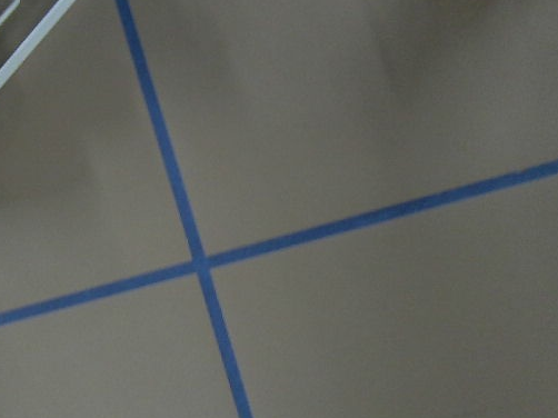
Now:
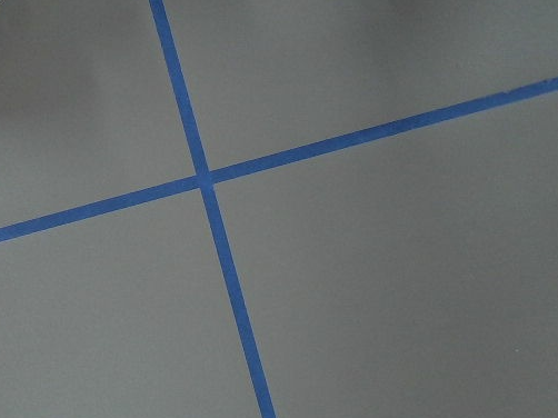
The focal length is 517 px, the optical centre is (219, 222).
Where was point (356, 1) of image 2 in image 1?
[355, 78]
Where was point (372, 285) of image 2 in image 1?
[374, 373]
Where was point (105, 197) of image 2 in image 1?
[104, 283]
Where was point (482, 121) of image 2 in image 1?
[492, 202]
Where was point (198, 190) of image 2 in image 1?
[195, 275]
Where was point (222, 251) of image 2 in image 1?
[220, 337]
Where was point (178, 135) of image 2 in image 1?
[174, 220]
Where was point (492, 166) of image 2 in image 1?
[503, 249]
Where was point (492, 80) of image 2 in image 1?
[503, 158]
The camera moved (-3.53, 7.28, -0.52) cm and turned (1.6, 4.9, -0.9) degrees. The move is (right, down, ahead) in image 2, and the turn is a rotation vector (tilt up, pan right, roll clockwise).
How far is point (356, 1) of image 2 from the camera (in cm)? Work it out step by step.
In image 1: (355, 78)
Lens distortion: small
Corrected for the turn = (355, 78) rotated by (-1.6, -4.9, 0.9) degrees = (310, 98)
Shift in y = 98 − 1 = 97 px
Pixels from centre = 98 − 222 = -124 px
Depth = (focal length × move down − pixels from centre × move ahead) / shift = (517 × 7.28 − (-124) × (-0.52)) / 97 = (3763.76 − 64.48) / 97 = 3699.28 / 97 = 38.1 cm
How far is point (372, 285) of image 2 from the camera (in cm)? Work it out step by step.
In image 1: (374, 373)
Lens distortion: small
Corrected for the turn = (374, 373) rotated by (-1.6, -4.9, 0.9) degrees = (326, 387)
Shift in y = 387 − 285 = 102 px
Pixels from centre = 387 − 222 = 165 px
Depth = (focal length × move down − pixels from centre × move ahead) / shift = (517 × 7.28 − 165 × (-0.52)) / 102 = (3763.76 − (-85.8)) / 102 = 3849.56 / 102 = 37.7 cm
